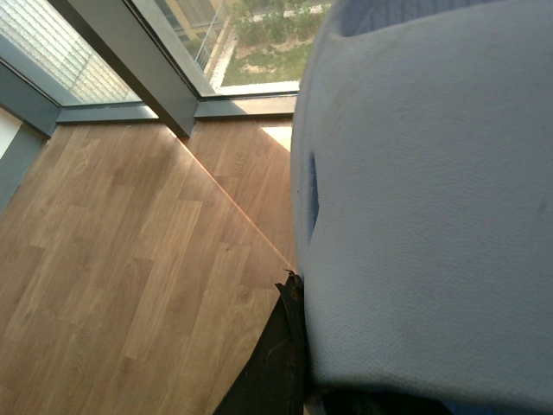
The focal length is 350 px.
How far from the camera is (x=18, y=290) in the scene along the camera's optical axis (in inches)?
45.78

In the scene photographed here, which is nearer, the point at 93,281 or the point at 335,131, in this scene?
the point at 335,131

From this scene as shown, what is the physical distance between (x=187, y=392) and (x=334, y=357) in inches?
34.54

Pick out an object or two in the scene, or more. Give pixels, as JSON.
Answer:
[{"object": "window", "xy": [260, 44]}]

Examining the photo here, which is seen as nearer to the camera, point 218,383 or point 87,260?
point 218,383

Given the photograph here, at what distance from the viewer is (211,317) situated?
2.889 ft

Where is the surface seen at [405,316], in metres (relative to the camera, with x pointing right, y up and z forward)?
(0.024, -0.019, 0.064)

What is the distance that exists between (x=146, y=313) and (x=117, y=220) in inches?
14.61

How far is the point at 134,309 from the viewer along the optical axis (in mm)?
974

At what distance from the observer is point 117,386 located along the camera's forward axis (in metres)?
0.89

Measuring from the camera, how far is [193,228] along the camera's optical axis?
103.5 cm

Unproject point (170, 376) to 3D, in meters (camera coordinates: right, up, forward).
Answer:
(-0.262, -0.406, 0.848)

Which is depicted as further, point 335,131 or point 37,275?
point 37,275

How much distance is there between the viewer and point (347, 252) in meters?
0.07

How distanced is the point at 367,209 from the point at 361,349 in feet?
0.09

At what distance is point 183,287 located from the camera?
3.126ft

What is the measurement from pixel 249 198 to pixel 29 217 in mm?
927

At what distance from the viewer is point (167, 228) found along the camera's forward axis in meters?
1.07
